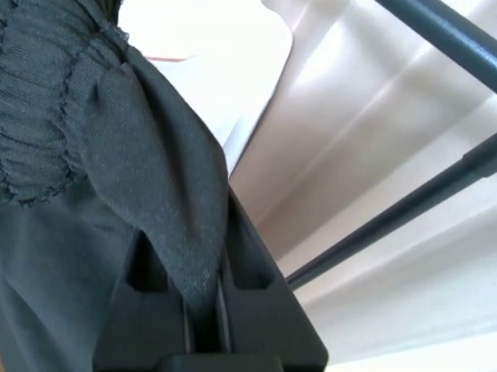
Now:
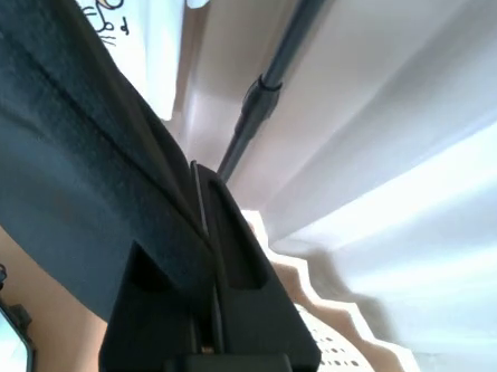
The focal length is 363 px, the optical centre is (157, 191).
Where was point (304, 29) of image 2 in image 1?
[313, 279]
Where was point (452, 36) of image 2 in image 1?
[395, 273]
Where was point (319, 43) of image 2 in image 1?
[304, 249]
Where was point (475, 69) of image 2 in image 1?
[408, 303]
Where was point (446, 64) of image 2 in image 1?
[389, 290]
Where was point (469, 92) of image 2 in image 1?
[404, 317]
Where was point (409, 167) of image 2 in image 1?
[357, 356]
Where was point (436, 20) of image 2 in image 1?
[384, 257]
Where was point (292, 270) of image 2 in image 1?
out of view
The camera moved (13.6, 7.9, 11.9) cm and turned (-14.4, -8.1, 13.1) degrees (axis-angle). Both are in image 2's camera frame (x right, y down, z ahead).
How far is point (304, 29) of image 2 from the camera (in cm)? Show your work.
Match in image 1: (313, 279)
Lens distortion: small
Without the rotation = (313, 279) rotated by (14.4, 8.1, -13.1) degrees = (381, 144)
Disparity in y = 144 − 29 = 115 px
Pixels from centre = 144 − 191 = -47 px
Depth = (focal length × move down − pixels from centre × move ahead) / disparity = (363 × 7.9 − (-47) × 11.9) / 115 = (2867.7 − (-559.3)) / 115 = 3427 / 115 = 29.8 cm
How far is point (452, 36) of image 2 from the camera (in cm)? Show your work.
Match in image 1: (395, 273)
Lens distortion: too large to triangulate
Depth by eye ≈ 44.1 cm
